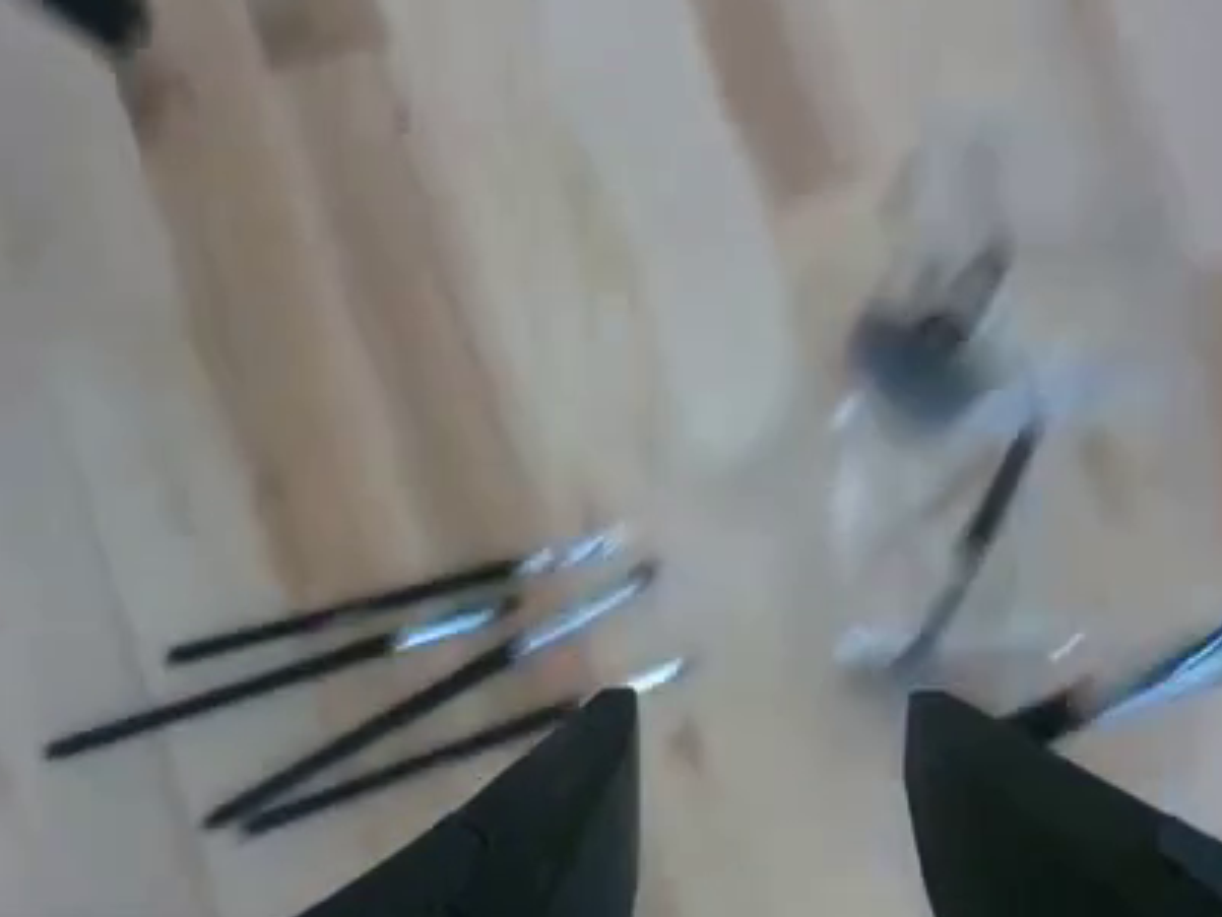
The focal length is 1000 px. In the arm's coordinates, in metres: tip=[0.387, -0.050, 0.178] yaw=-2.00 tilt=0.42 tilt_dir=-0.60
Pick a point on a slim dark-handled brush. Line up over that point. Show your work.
Slim dark-handled brush: pixel (604, 604)
Spot straight below the gripper: (665, 647)
Offset right in the picture ≈ -0.019 m
Offset up in the picture ≈ 0.012 m
Picture right, in the arm's axes = (cos(yaw), sin(yaw)) = (cos(-2.00), sin(-2.00)) = (-0.416, -0.909)
Picture up, in the arm's axes = (-sin(yaw), cos(yaw)) = (0.909, -0.416)
Move = offset right · picture right + offset up · picture up = -0.019 · (-0.416, -0.909) + 0.012 · (0.909, -0.416) = (0.019, 0.012) m
New position = tip + move = (0.387, -0.050) + (0.019, 0.012) = (0.406, -0.038) m
Distance to move = √(0.019² + 0.012²) = 0.022 m
Lined up already (within 0.02 m)? 0.022 ≥ 0.02, so no
